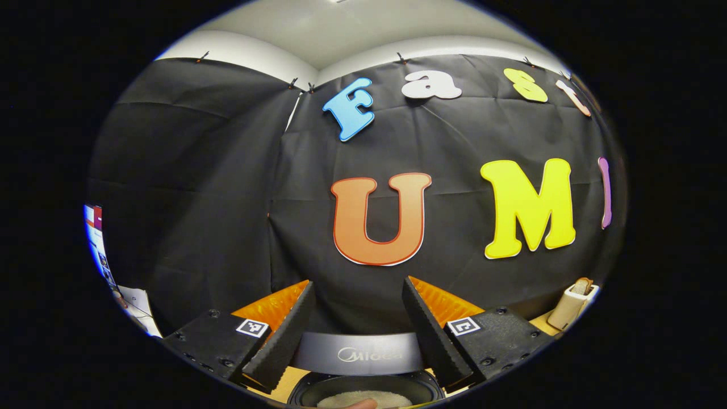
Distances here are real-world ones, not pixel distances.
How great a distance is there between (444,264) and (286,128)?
2.936ft

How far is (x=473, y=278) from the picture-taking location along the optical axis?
14.23 inches

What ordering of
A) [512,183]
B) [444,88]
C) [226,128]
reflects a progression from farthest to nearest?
[226,128]
[444,88]
[512,183]

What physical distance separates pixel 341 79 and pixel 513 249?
3.413 ft

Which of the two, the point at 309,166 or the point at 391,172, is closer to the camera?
the point at 391,172

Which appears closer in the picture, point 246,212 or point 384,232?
point 384,232

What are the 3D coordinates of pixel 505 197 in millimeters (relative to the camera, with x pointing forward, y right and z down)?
(349, 362, -23)

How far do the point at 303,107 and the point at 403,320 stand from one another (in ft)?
3.595

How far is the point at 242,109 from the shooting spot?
55.4cm

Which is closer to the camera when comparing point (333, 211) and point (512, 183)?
point (512, 183)

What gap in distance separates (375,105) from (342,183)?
36.1 cm

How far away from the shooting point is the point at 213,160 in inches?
19.48

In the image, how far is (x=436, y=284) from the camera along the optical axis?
396 millimetres

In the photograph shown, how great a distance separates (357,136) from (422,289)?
0.592m

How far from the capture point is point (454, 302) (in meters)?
0.092

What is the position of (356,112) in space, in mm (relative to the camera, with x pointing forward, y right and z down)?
(602, -23, -405)

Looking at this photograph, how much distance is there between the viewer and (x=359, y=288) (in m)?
0.464

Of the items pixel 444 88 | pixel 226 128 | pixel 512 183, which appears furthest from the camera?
pixel 226 128

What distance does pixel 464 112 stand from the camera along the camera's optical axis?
1.389 feet

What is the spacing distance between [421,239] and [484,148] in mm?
336

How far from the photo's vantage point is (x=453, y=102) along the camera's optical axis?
44.2 centimetres

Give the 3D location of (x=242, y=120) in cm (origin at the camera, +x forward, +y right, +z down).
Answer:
(57.1, -51.9, -42.0)

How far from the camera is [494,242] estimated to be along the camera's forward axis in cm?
35.4
